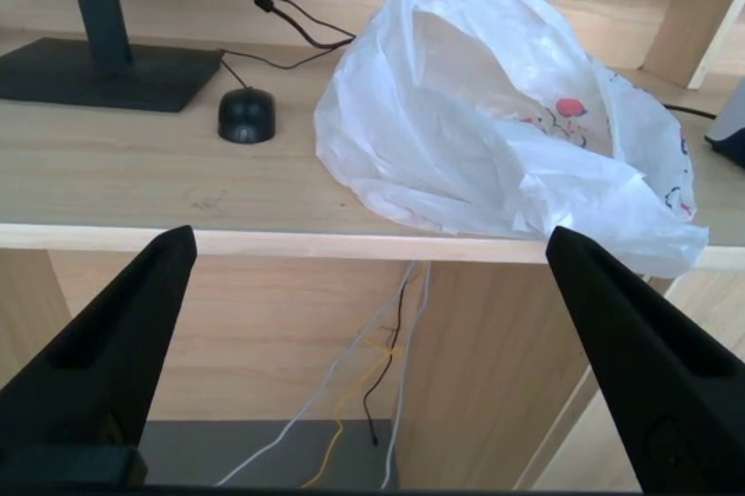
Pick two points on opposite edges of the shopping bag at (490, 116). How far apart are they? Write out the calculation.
Physical size ≈ 28.8 cm
Edge pixels: (330, 84), (688, 156)
Size in the image = √((688 - 330)² + (156 - 84)²) = 365 px
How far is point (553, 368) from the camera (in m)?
0.49
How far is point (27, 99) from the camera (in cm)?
43.9
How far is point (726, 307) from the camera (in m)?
0.36
